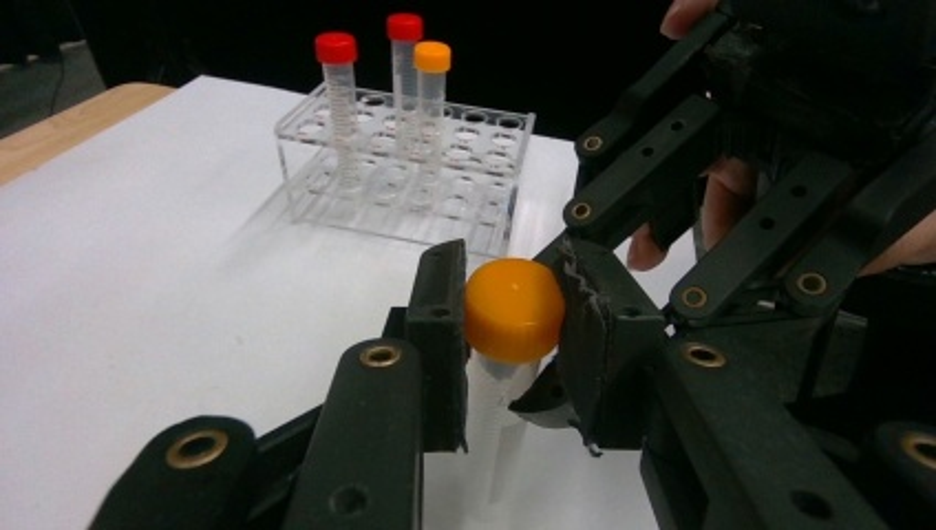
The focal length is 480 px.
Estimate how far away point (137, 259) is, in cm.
30.3
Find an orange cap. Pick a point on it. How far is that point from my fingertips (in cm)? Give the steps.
Where the fingertips would meet: at (508, 298), depth ≈ 11.4 cm
Orange cap: at (515, 303), depth ≈ 8.7 cm
Forward = object depth − fingertip depth = 8.7 − 11.4 = -2.7 cm
Right of the fingertips ≈ -0.1 cm
Down from the fingertips ≈ -0.1 cm
Total distance = √(forward² + right² + down²) = √((-2.7)² + (-0.1)² + (-0.1)²) = 2.7 cm
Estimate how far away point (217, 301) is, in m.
0.282
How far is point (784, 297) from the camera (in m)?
0.100
